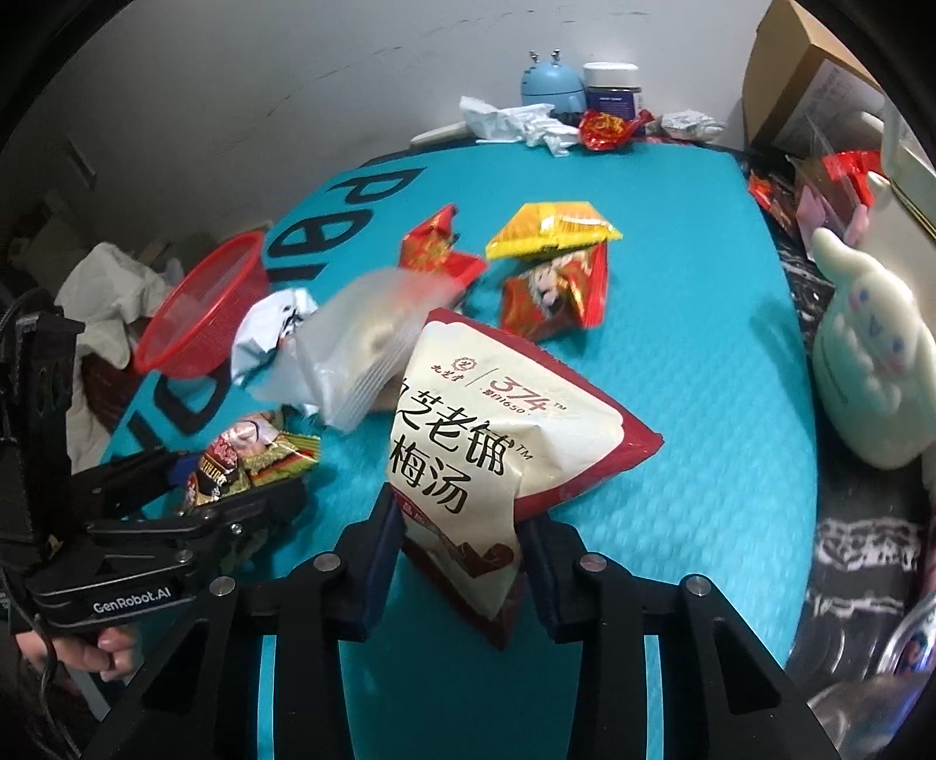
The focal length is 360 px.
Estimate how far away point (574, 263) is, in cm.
15.3
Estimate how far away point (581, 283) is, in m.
0.150
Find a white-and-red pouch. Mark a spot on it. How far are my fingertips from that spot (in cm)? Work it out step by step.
Where the fingertips would meet: pixel (464, 498), depth ≈ 12.9 cm
White-and-red pouch: pixel (498, 437), depth ≈ 9.1 cm
Ahead = object depth − fingertip depth = 9.1 − 12.9 = -3.8 cm
Right of the fingertips ≈ 0.8 cm
Down from the fingertips ≈ -2.7 cm
Distance = √(ahead² + right² + down²) = √((-3.8)² + 0.8² + (-2.7)²) = 4.7 cm
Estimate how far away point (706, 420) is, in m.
0.127
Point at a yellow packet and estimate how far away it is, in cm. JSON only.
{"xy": [541, 228], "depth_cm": 17.8}
